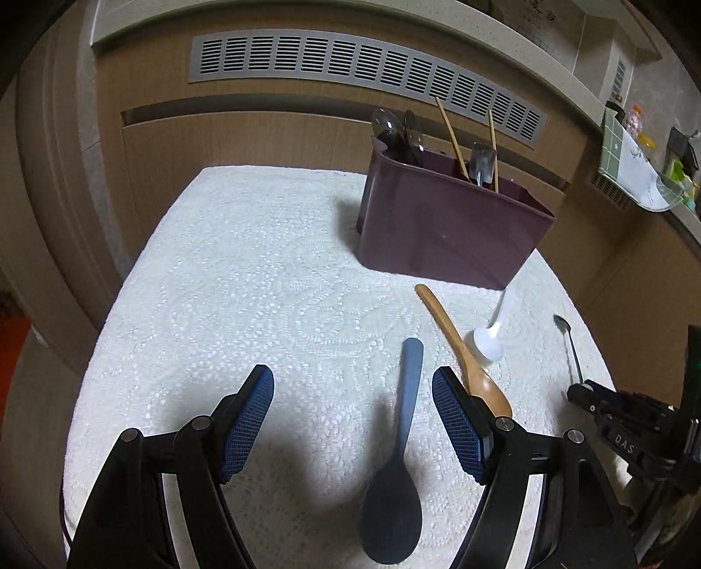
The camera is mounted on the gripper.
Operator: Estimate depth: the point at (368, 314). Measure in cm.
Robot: Around 21.2 centimeters
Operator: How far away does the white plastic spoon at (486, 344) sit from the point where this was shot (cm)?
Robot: Around 20.9 centimeters
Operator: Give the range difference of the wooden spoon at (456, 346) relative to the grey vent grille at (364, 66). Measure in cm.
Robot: Around -7.2 centimeters
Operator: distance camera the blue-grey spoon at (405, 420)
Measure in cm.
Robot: Around 15.7 centimeters
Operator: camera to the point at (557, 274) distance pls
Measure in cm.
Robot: Around 62.3 centimeters
